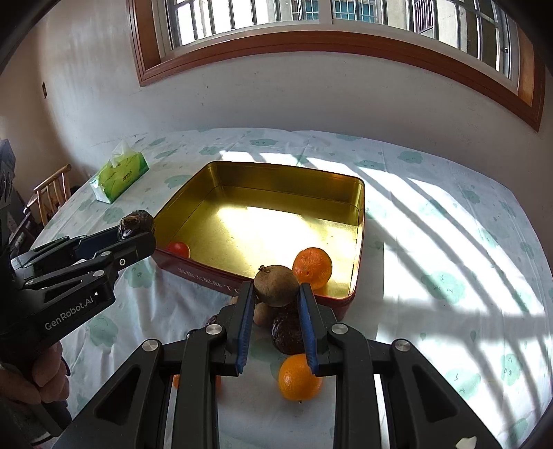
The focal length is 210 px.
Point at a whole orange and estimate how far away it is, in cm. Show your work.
Pixel: (311, 267)
Edge pixels: (295, 258), (330, 275)
Size in the image = sqrt((330 - 295)^2 + (275 - 258)^2) = 39 px
True size: about 3.7 cm
Distance = focal length * true size / size in the image = 210 * 3.7 / 39 = 19.9 cm
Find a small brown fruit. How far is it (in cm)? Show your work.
Pixel: (275, 283)
Edge pixels: (254, 286), (298, 286)
Size in the image = 298 - 254 = 44 px
True size: about 2.4 cm
Distance = focal length * true size / size in the image = 210 * 2.4 / 44 = 11.5 cm
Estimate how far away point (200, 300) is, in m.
0.208
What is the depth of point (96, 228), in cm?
30.9
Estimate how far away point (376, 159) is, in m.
0.384
